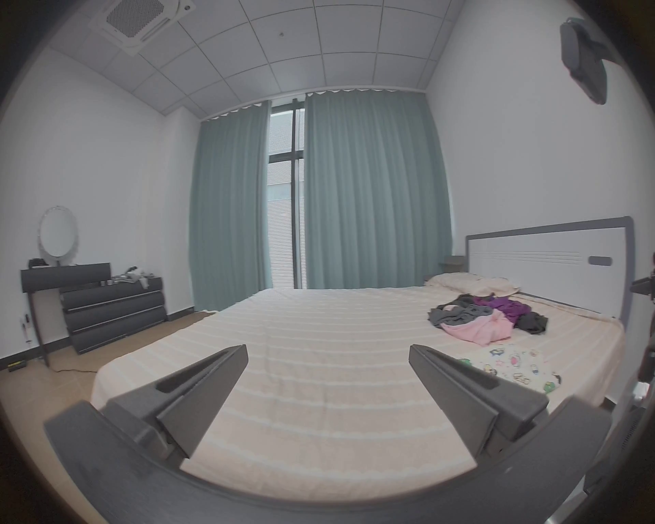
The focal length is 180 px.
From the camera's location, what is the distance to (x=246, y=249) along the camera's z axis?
6.504 ft

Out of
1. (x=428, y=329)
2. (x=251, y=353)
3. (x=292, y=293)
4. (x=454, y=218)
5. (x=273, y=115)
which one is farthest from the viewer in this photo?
(x=273, y=115)

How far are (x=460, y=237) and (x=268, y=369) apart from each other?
2.062m

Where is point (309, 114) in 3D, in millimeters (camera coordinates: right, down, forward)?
(-227, -1862, 1833)

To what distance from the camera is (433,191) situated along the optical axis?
5.770 ft

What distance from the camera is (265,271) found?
1967 mm

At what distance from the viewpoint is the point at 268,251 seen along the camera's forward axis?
1983mm

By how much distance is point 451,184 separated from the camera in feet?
5.414

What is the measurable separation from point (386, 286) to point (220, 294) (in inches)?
80.57

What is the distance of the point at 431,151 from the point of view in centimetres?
172.4

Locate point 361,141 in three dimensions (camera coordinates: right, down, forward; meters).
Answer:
(0.401, -1.400, 1.797)

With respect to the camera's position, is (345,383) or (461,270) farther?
(461,270)

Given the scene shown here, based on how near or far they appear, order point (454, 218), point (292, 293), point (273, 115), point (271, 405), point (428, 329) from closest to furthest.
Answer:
point (271, 405) → point (428, 329) → point (292, 293) → point (454, 218) → point (273, 115)

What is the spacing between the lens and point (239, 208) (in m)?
1.976

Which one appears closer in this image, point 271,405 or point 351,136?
point 271,405

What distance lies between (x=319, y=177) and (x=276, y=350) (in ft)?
5.921

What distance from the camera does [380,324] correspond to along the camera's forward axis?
2.452ft

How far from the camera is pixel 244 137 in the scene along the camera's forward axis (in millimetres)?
1937

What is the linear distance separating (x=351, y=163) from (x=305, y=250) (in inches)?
43.61

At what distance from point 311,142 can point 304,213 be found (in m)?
0.876

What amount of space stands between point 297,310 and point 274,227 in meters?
1.336

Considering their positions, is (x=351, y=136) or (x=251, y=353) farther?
(x=351, y=136)

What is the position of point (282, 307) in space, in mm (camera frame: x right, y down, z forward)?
(-281, 281, 1071)
